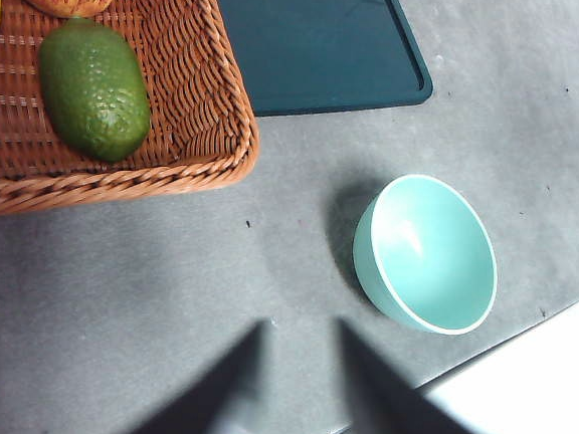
1. How far from the camera would you say the point at (521,137) is?
A: 103 cm
B: 195 cm
C: 54 cm
C
2. Find the real distance, not the image one, between the point at (366,431) and the point at (567,317).
A: 187 cm
B: 95 cm
C: 48 cm
C
3. What's the depth to the point at (411,233)?
A: 28 cm
B: 41 cm
B
4. How much distance lies between the point at (332,24) and the point at (521,137), point to point?
A: 27 cm
B: 49 cm
A
5. Along the optical axis, what's the offset from the point at (366,431) to the point at (332,24)?
A: 20 cm
B: 36 cm
B
6. Let me know the depth of the point at (254,56).
A: 24 cm
B: 101 cm
C: 62 cm
D: 38 cm
D
